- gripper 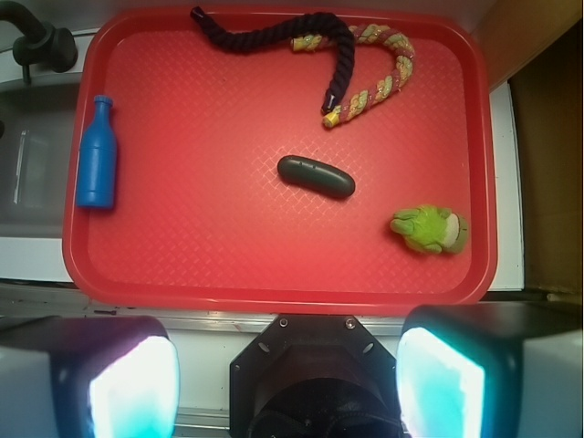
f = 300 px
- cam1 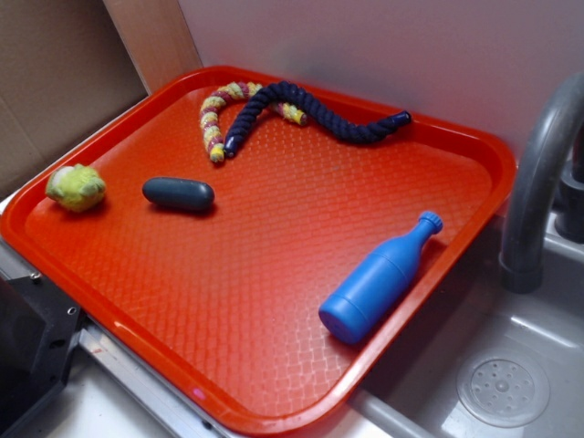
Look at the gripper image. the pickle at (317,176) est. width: 29 mm.
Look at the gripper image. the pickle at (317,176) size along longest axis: 76 mm.
